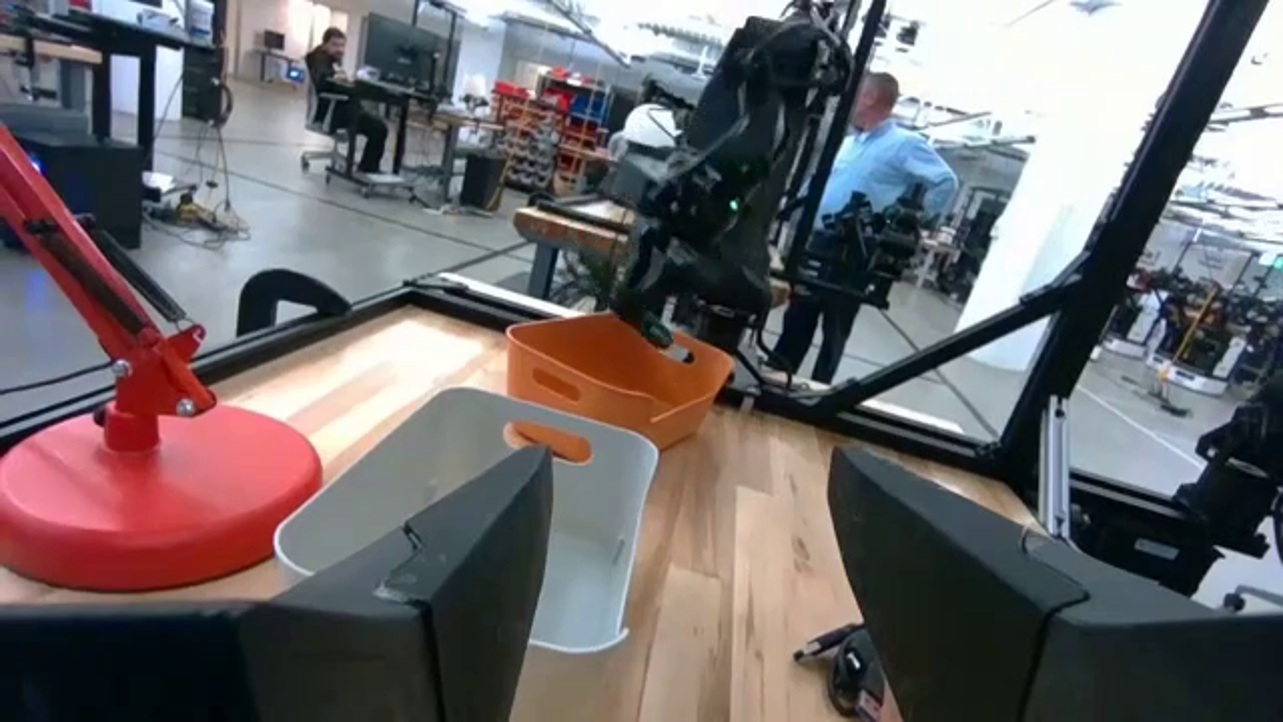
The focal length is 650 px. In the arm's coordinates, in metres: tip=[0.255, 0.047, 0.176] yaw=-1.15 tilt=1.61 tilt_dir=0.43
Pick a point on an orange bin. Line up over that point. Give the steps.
Orange bin: at (586, 382)
Where the gripper would land: below the image
Gap right in the image ≈ -0.028 m
Gap up in the image ≈ 0.360 m
Image right, in the arm's axes = (cos(yaw), sin(yaw)) = (cos(-1.15), sin(-1.15)) = (0.408, -0.913)
Image up, in the arm's axes = (-sin(yaw), cos(yaw)) = (0.913, 0.408)
Move = gap right * image right + gap up * image up = -0.028 * (0.408, -0.913) + 0.360 * (0.913, 0.408) = (0.317, 0.172) m
New position = tip + move = (0.255, 0.047) + (0.317, 0.172) = (0.572, 0.219) m
Length of the move = sqrt(0.317^2 + 0.172^2) = 0.361 m
Lined up before the move (within 0.02 m)? 0.361 >= 0.02, so no
